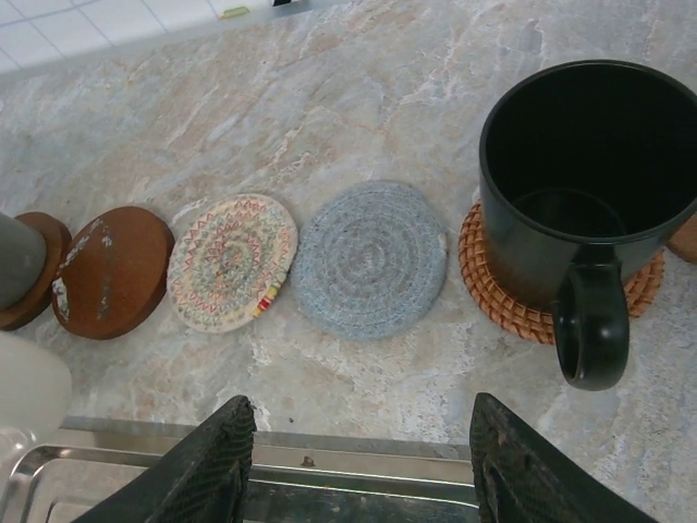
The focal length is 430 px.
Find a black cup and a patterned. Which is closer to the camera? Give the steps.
Black cup: pixel (589, 144), depth ~ 20.1 cm
Patterned: pixel (231, 262), depth ~ 30.4 cm
Comparison: 20.1 < 30.4
Closer to the camera: black cup
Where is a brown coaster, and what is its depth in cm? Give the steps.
Location: (112, 272)
Edge pixels: (84, 335), (146, 210)
Span in pixels = sqrt((146 - 84)**2 + (335 - 210)**2) = 140 px
Physical span ~ 10.5 cm
Distance from the camera = focal length * physical span / span in pixels = 430 * 10.5 / 140 = 32.2 cm
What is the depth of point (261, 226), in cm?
30.6
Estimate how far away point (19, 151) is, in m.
0.450
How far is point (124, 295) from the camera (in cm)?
31.6
